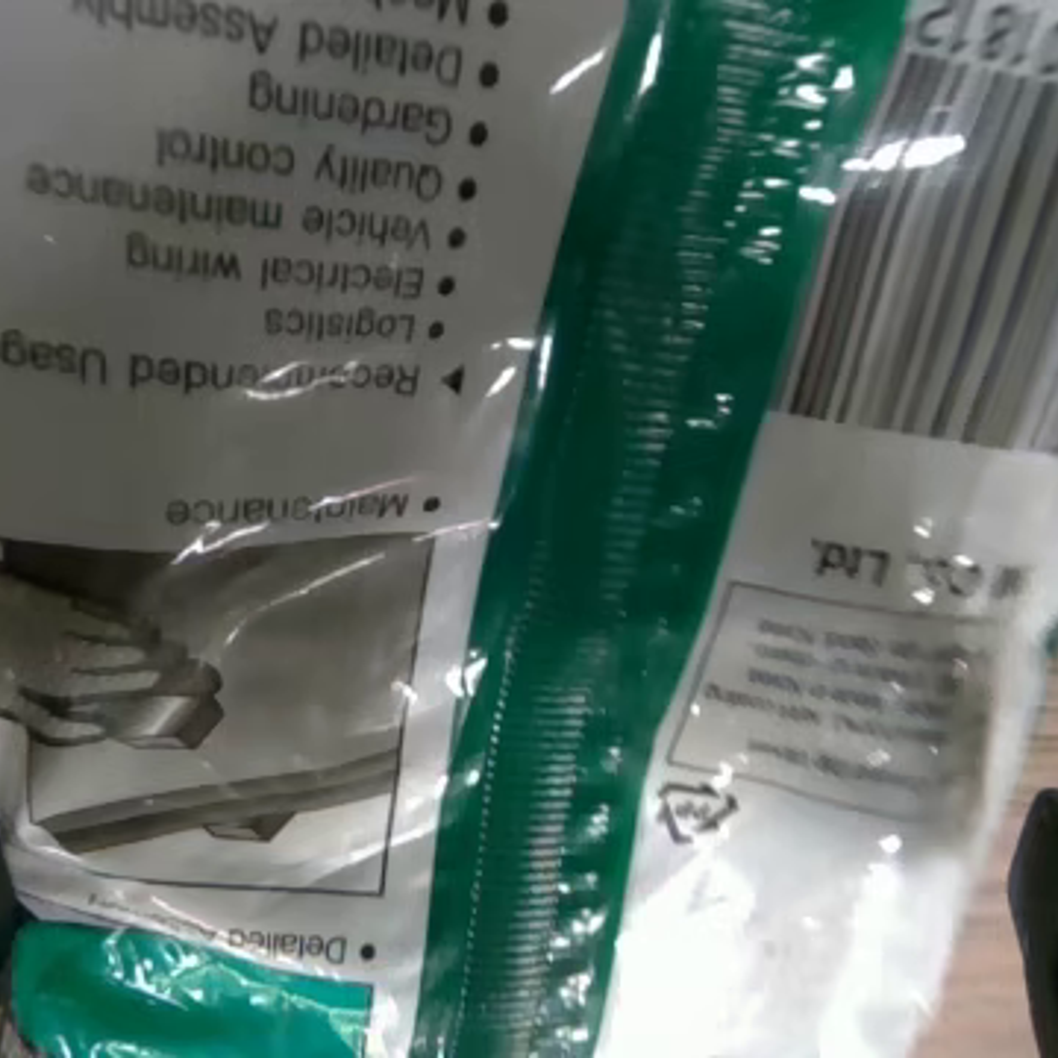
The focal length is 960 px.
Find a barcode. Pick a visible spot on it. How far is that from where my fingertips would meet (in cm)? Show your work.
Where the fingertips would meet: pixel (477, 871), depth ≈ 9.5 cm
Barcode: pixel (1006, 224), depth ≈ 8.7 cm
Forward = object depth - fingertip depth = 8.7 - 9.5 = -0.8 cm
Right of the fingertips ≈ 4.9 cm
Down from the fingertips ≈ -6.2 cm
Total distance = √(forward² + right² + down²) = √((-0.8)² + 4.9² + (-6.2)²) = 7.9 cm
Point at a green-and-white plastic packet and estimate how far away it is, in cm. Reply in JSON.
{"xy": [166, 318], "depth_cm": 8.0}
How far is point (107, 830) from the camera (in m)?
0.091
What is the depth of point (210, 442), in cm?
8.4
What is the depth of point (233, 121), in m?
0.075
